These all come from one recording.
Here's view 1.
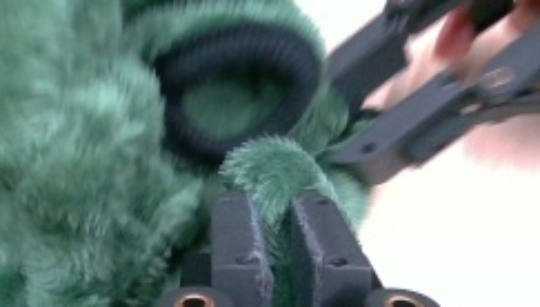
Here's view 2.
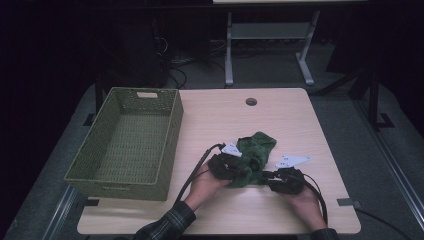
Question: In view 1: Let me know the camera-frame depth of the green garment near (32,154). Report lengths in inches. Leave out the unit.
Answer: 3.7

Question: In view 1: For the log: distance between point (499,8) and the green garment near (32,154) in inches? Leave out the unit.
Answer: 6.3

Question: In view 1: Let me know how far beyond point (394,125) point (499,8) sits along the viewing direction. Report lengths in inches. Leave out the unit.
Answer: 1.7

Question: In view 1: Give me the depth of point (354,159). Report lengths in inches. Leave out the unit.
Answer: 5.5

